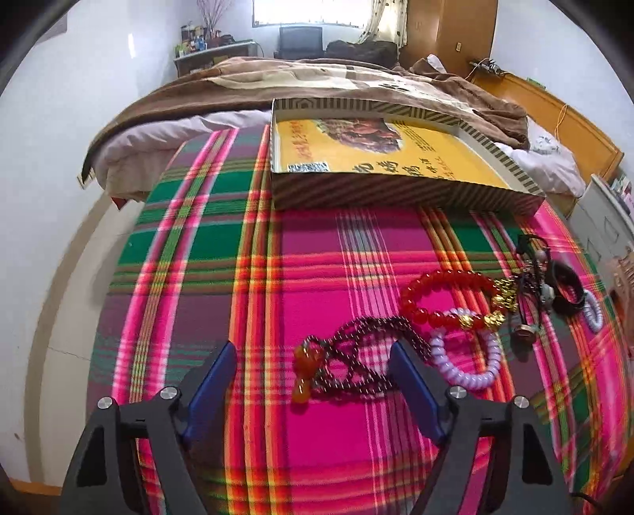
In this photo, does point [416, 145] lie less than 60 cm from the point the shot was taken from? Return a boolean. true
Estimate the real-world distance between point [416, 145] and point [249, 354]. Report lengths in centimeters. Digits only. 30.8
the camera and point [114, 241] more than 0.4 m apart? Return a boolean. true
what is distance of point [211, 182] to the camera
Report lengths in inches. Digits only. 8.2
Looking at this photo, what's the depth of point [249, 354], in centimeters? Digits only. 12.1
